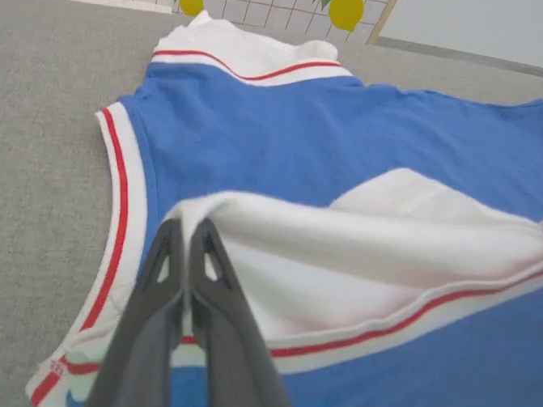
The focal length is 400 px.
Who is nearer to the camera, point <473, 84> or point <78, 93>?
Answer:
Point <78, 93>.
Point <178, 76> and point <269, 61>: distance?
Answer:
Approximately 8.9 cm.
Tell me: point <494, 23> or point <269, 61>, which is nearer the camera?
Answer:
Point <269, 61>.
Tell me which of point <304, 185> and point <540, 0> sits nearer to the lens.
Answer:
Point <304, 185>.
